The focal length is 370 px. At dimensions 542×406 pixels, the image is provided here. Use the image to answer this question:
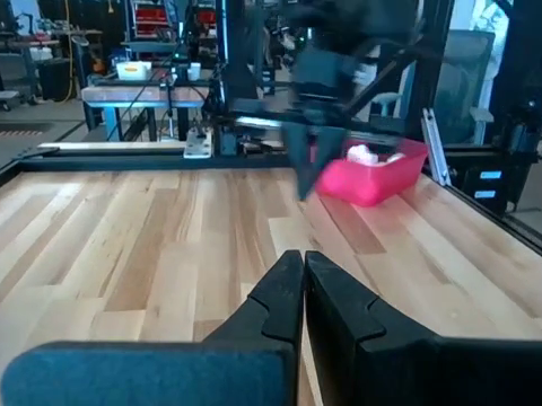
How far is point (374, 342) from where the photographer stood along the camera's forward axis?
0.185ft

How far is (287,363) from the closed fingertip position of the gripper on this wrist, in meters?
0.075

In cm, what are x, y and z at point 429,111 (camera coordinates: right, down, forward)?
(29.6, -17.2, 68.0)

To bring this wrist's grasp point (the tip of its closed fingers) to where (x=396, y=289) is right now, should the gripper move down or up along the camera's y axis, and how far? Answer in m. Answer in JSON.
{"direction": "down", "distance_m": 0.068}

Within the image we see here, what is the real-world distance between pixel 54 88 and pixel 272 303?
5.890m

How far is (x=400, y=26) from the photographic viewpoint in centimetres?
35.5

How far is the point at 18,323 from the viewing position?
31.2 centimetres

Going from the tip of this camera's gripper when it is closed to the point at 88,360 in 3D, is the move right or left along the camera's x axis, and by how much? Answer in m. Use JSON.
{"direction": "left", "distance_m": 0.028}

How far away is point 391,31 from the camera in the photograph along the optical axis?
356 mm

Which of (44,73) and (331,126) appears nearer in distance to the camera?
(331,126)

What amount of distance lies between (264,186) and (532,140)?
580mm

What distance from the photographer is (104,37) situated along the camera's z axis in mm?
4453

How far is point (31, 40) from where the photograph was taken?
14.498ft

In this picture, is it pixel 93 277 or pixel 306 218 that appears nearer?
pixel 93 277

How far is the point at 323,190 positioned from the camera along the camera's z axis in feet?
1.901

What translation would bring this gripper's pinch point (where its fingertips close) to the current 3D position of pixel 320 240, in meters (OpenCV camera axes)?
(0.050, 0.027, 0.343)

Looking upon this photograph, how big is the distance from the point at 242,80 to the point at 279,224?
270 millimetres

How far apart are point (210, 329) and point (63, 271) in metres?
0.183

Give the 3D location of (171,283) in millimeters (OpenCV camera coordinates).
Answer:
(-101, 81, 367)

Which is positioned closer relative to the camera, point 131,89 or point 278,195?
point 278,195

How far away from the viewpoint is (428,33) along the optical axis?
2.078 ft

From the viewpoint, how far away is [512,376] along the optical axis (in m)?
0.035

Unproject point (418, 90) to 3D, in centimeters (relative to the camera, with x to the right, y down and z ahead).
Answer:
(27.4, -20.9, 67.7)

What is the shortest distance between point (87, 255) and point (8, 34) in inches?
207.54

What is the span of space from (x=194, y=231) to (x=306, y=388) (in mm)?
256

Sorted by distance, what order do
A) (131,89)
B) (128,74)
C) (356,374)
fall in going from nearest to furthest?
(356,374) < (131,89) < (128,74)

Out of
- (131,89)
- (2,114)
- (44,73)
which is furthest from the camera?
(44,73)
